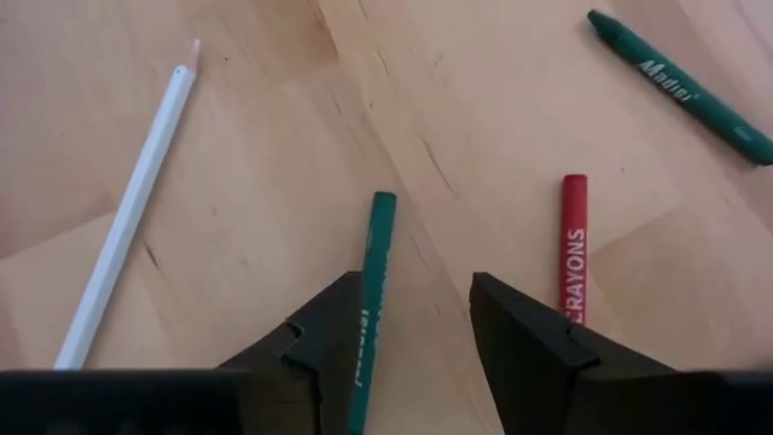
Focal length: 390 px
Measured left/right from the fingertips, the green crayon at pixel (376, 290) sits 1.3 cm left.
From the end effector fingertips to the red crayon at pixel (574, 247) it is 6.1 cm.
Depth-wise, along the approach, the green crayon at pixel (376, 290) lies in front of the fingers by 1.5 cm.
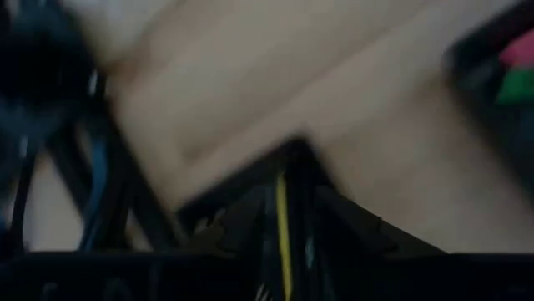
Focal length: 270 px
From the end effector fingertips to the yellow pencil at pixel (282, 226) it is 12.6 cm.
